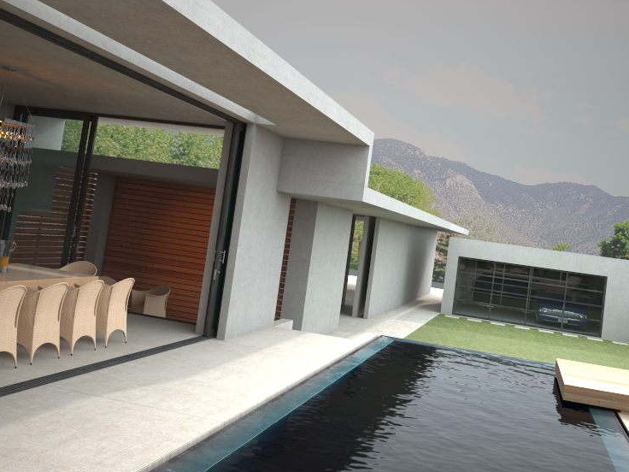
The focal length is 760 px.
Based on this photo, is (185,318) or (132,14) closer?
(132,14)

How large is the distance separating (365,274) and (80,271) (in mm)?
12559

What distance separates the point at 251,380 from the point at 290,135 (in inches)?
190

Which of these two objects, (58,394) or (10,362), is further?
(10,362)

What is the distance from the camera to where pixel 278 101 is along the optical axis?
8948mm

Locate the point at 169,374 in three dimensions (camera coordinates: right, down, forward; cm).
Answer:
(-162, 153, 869)

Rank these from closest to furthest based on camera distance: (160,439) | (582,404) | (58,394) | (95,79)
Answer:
(160,439) < (58,394) < (95,79) < (582,404)

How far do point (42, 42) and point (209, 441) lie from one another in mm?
4072

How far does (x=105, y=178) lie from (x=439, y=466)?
12.0 meters

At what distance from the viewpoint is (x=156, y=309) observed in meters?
14.9

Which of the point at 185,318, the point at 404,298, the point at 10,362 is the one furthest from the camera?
the point at 404,298

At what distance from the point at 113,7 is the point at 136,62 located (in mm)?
2308

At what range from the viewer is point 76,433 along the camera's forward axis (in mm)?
6162

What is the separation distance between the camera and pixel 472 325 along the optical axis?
81.4ft

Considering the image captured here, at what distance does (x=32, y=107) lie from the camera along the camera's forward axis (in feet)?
43.5

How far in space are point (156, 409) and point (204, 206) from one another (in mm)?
9538

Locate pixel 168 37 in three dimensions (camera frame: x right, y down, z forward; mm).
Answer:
(-1233, -1678, 6289)

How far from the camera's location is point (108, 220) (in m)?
17.0

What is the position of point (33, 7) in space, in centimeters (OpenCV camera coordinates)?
(-232, -188, 614)

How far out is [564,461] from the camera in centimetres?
721

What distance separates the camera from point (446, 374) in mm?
11078

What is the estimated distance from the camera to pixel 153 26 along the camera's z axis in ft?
19.7

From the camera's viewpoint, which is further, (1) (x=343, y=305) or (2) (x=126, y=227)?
(1) (x=343, y=305)
